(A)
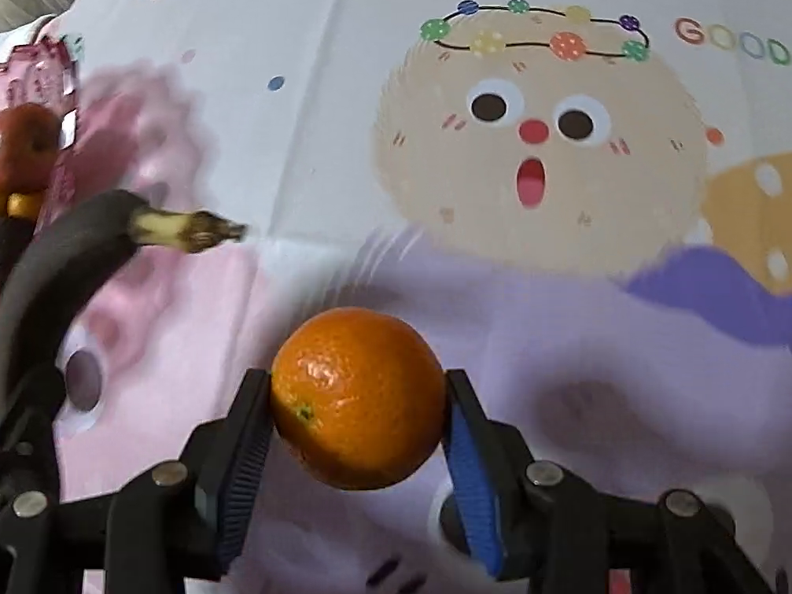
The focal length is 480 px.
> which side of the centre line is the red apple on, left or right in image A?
left
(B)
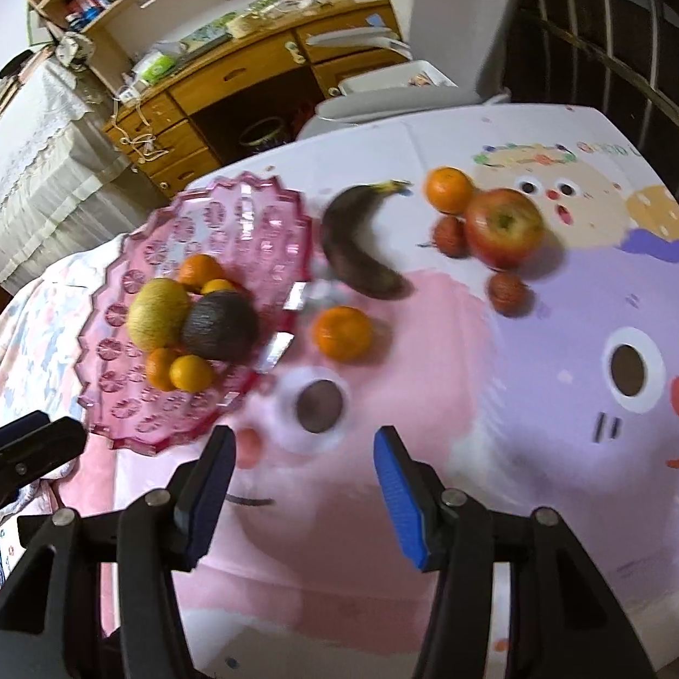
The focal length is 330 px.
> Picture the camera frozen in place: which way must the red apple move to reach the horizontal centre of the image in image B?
left
